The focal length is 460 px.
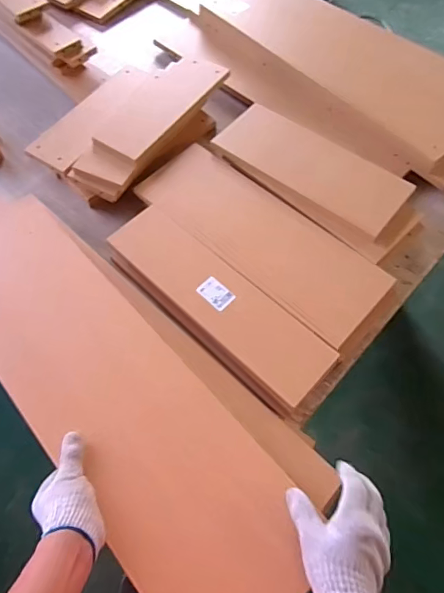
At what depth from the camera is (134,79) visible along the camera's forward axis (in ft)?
3.38

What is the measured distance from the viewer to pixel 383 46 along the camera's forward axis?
1.07 meters

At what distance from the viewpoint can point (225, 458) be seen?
0.64 m

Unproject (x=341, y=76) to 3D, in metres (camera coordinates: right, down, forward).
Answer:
(0.279, -0.517, 1.059)

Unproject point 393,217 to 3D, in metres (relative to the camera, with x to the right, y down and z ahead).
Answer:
(0.314, -0.146, 0.849)

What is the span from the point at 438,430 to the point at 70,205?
128.0 cm

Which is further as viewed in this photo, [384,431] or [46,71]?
[384,431]

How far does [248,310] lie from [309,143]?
1.265 feet

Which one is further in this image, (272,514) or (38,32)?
(38,32)

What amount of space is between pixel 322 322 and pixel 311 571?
362 mm

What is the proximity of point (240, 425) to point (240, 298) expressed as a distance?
0.750ft

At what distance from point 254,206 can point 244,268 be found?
139 millimetres

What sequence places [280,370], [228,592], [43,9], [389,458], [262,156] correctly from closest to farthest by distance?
1. [228,592]
2. [280,370]
3. [262,156]
4. [43,9]
5. [389,458]

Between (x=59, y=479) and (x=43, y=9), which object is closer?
(x=59, y=479)

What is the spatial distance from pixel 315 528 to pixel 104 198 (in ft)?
2.21

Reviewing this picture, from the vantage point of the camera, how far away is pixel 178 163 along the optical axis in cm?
91.9

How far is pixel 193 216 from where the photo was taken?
2.831 ft

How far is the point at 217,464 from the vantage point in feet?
2.09

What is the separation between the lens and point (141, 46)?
121.9 cm

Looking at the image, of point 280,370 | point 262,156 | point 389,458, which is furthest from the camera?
point 389,458

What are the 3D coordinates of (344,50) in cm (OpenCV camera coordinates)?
(29.5, -59.4, 108.6)

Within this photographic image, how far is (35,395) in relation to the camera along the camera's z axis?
25.64 inches

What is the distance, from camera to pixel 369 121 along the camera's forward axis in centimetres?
101.3
